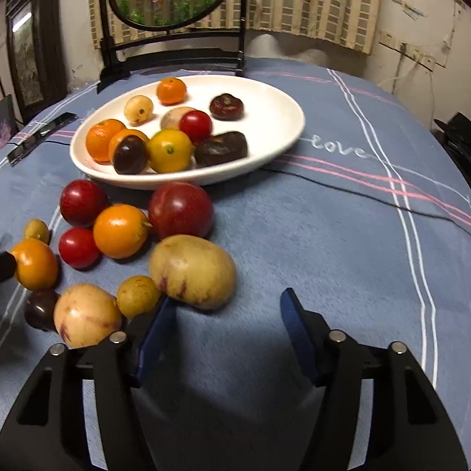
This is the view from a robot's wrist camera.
The real-world length of the big yellow fruit located at <193, 271> comes to approximately 1.8 inches.
Measured across, the big yellow fruit located at <193, 271> comes to 1.3 inches.
The camera's distance to the loose fruits located at <122, 249> comes out to 4.9 inches.
Of the large red fruit located at <180, 209> and the white plate located at <267, 108>, the camera is farther from the white plate.
The real-world distance between the loose fruits located at <122, 249> and the pale round fruit located at <86, 314> is approximately 1.9 inches.
The small yellow fruit located at <138, 295> has a depth from the camera of 4.0 inches.
